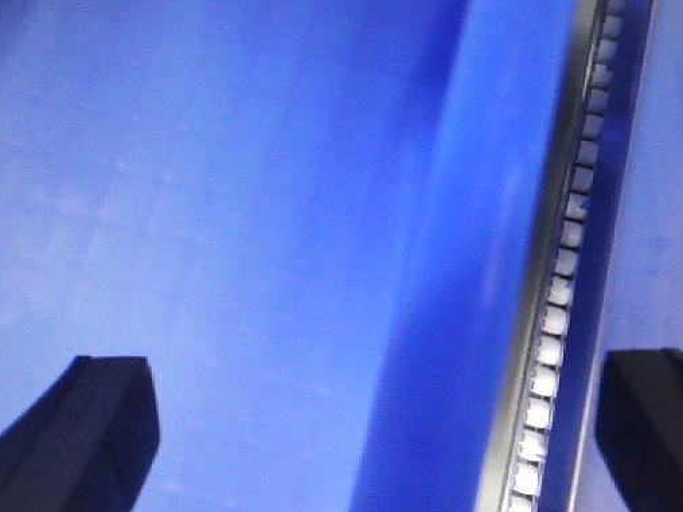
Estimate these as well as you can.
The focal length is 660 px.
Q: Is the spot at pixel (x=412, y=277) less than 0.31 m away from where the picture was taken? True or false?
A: True.
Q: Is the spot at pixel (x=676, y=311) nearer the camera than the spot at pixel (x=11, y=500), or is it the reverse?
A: spot at pixel (x=11, y=500)
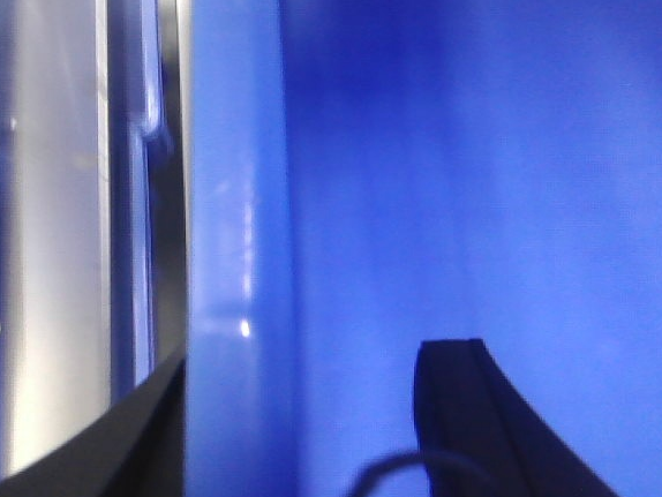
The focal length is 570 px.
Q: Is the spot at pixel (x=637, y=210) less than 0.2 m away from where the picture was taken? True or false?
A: False.
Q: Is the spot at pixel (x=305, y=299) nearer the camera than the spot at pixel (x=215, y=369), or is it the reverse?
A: spot at pixel (x=215, y=369)
